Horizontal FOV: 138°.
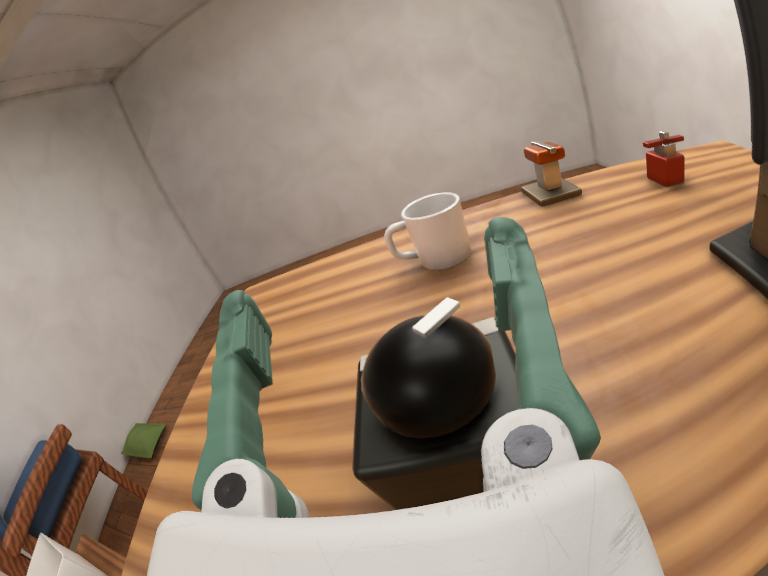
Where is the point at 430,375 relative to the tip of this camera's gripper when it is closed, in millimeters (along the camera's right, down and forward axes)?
(28, 44, 9)

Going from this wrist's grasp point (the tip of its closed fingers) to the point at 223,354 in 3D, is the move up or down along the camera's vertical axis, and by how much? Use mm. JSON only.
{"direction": "down", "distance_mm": 27}

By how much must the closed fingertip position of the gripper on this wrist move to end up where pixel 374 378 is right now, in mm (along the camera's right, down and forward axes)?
(2, 50, 25)

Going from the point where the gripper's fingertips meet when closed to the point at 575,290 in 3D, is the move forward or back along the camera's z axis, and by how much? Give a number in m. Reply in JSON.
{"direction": "forward", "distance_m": 0.176}

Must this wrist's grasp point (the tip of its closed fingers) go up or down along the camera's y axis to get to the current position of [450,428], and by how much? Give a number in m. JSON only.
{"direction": "down", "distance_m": 0.073}

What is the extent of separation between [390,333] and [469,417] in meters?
0.063

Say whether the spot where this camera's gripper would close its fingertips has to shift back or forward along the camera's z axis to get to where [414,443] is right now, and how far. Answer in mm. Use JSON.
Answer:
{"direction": "forward", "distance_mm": 22}

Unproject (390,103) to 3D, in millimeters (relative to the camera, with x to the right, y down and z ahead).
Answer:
(56, -1585, 2432)

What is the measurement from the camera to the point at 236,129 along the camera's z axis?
2.485m

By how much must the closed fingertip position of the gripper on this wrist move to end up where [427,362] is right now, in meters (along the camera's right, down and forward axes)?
(0.027, 0.039, 0.014)

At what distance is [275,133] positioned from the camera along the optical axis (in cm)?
253.8

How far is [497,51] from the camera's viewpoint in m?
2.135

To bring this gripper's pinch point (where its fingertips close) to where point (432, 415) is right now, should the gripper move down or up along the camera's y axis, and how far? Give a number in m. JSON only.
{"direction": "down", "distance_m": 0.063}

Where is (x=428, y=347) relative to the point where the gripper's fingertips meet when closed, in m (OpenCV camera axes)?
(0.028, 0.032, 0.019)

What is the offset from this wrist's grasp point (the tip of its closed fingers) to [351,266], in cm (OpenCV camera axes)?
(-5.1, -3.5, 42.5)

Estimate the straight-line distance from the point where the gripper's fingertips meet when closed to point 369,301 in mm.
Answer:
314

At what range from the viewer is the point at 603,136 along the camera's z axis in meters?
2.322

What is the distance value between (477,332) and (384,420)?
0.068 meters

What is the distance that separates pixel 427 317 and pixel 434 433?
61 mm

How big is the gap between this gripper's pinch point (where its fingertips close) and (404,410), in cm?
6.4
